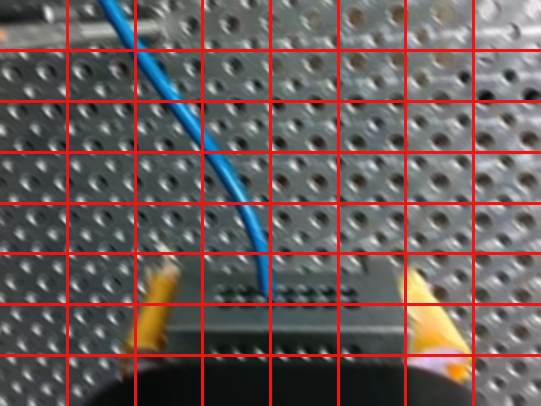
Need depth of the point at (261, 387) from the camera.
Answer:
8.1 centimetres
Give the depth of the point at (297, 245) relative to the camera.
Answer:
34.5 centimetres
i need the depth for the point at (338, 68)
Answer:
31.5 centimetres
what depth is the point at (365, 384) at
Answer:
8.1 centimetres
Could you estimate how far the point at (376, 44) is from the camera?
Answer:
30.9 centimetres
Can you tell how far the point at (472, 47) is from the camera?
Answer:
30.1 centimetres
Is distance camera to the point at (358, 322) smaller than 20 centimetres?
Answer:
yep
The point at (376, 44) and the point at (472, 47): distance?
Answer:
4.4 centimetres
